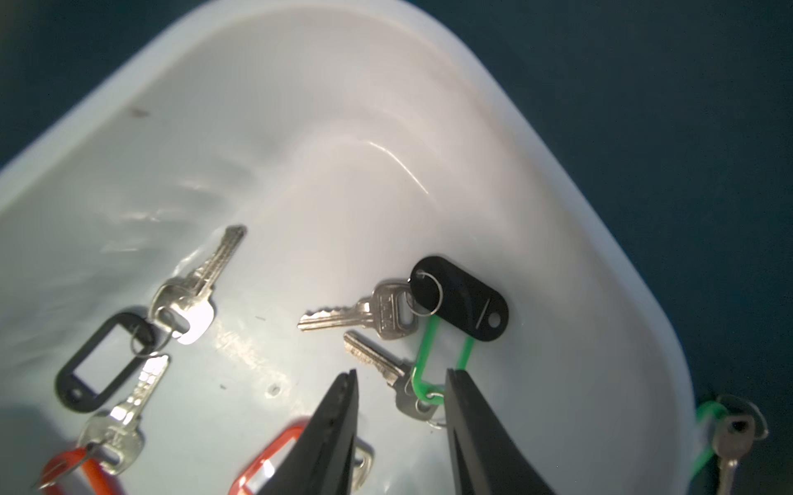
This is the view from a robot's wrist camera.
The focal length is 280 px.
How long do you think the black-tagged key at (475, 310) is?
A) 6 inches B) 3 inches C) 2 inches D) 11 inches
C
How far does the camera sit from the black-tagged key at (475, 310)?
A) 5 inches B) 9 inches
A
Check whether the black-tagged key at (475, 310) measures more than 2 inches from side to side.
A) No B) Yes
A
